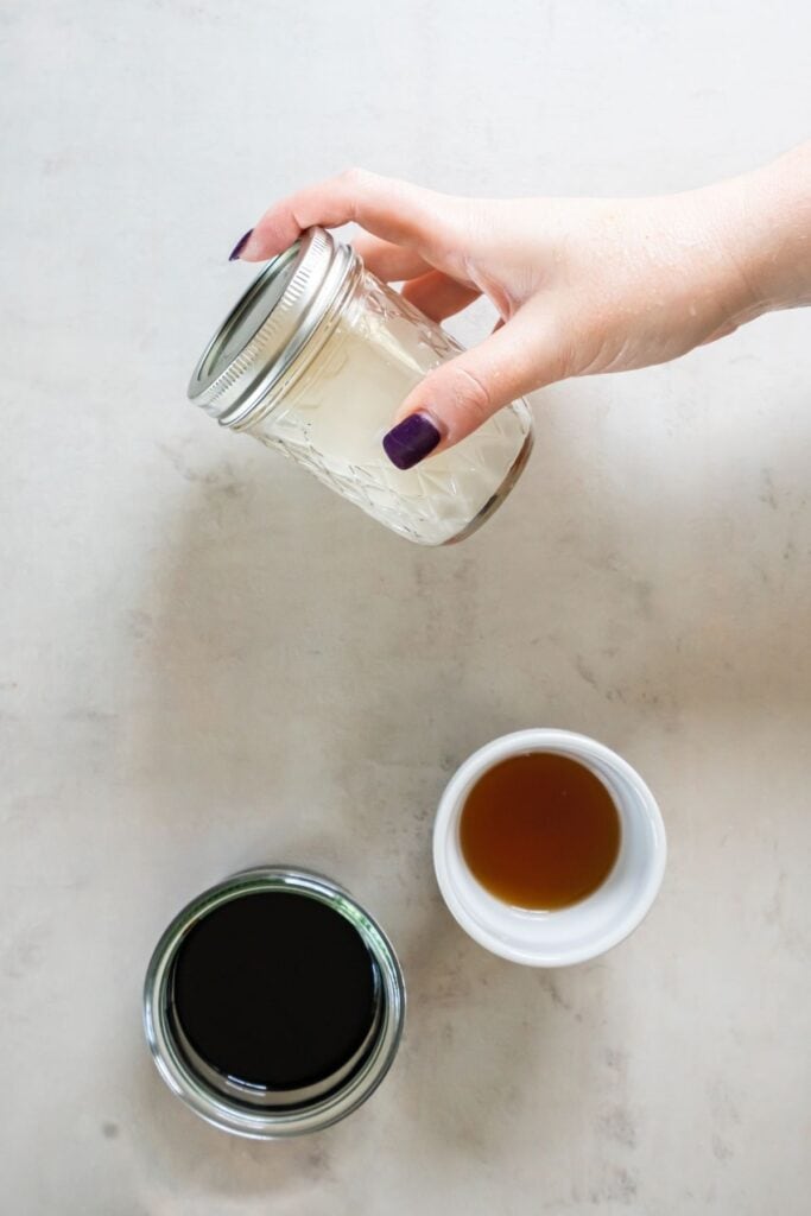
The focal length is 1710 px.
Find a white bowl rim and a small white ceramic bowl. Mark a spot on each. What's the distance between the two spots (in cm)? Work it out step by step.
White bowl rim: pixel (450, 842), depth ≈ 62.6 cm
Small white ceramic bowl: pixel (583, 916), depth ≈ 62.6 cm
Gap across the image ≈ 5.6 cm
Depth gap = 62.6 - 62.6 = 0.0 cm
Total distance = √(gap across the image² + depth gap²) = √(5.6² + 0.0²) = 5.6 cm
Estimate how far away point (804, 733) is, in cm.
65.6
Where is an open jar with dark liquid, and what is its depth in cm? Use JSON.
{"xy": [272, 1005], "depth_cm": 62.5}
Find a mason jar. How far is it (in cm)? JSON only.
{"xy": [352, 393], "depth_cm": 55.4}
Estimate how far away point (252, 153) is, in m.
0.650
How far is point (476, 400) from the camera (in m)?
0.532
